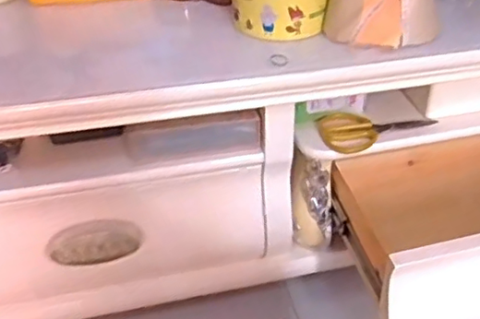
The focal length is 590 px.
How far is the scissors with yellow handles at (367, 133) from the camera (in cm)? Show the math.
Endpoints: (315, 120), (436, 120)
Physical span ~ 18.1 cm
Apparent span = 436 - 315 = 121 px
Depth = focal length * physical span / apparent span = 590 * 18.1 / 121 = 88.3 cm
